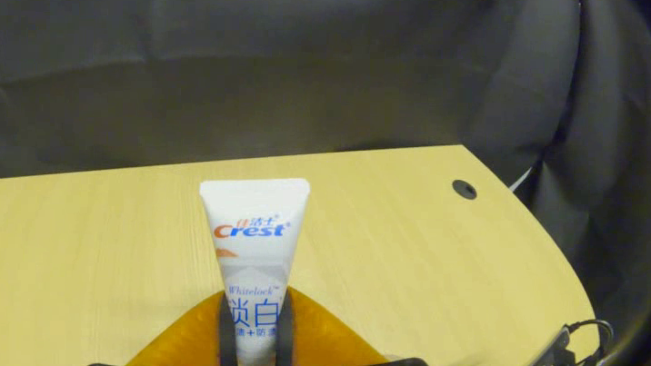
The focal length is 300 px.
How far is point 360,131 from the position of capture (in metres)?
0.555

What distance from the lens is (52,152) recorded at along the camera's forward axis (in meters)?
0.347

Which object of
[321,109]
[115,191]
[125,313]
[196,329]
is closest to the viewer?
[196,329]

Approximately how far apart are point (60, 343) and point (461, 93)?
32.22 inches

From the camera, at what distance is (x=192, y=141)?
0.444 m

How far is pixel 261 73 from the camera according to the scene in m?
0.411

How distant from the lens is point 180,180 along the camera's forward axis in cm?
42.6

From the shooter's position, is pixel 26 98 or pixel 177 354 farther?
pixel 26 98

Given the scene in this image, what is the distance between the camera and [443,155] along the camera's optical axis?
65.8cm

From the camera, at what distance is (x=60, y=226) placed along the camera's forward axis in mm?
281

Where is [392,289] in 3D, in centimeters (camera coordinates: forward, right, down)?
(33.4, 8.9, 14.7)

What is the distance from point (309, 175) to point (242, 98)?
184mm

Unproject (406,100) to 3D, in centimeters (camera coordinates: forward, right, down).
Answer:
(54.1, 16.8, -18.0)

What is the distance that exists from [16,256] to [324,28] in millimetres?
600

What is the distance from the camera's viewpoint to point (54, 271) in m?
0.224

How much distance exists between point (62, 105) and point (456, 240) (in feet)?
2.269

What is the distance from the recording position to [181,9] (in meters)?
0.305

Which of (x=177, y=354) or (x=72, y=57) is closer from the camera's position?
(x=177, y=354)

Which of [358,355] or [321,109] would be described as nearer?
[358,355]

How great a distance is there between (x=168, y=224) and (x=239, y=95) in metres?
0.249

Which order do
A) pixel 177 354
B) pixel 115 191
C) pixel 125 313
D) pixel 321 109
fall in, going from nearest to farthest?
1. pixel 177 354
2. pixel 125 313
3. pixel 115 191
4. pixel 321 109

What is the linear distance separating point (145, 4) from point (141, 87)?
0.495 ft

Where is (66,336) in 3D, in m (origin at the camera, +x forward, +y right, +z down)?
(0.169, -0.250, 0.193)
